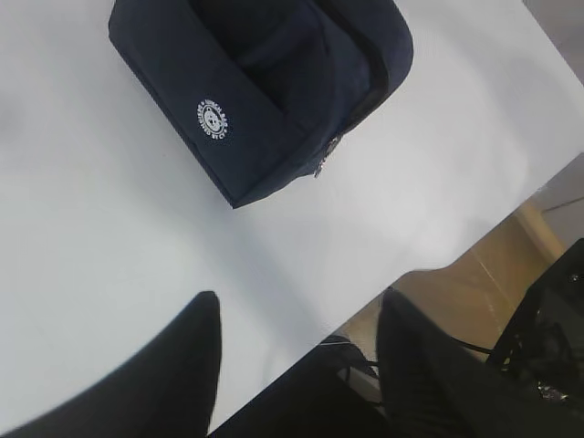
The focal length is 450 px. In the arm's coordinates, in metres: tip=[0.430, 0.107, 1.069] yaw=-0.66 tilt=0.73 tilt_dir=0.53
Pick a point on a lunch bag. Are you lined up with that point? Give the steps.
Lunch bag: at (265, 109)
Spot straight below the gripper: (185, 339)
Offset right in the image ≈ 0.040 m
Offset up in the image ≈ 0.179 m
Image right, in the arm's axes = (cos(yaw), sin(yaw)) = (cos(-0.66), sin(-0.66)) = (0.790, -0.613)
Image up, in the arm's axes = (-sin(yaw), cos(yaw)) = (0.613, 0.790)
Move = offset right × image right + offset up × image up = 0.040 × (0.790, -0.613) + 0.179 × (0.613, 0.790) = (0.141, 0.117) m
Target = tip + move = (0.430, 0.107) + (0.141, 0.117) = (0.571, 0.224) m
Distance to move = √(0.141² + 0.117²) = 0.183 m
Lined up (within 0.02 m)? 0.183 ≥ 0.02, so no
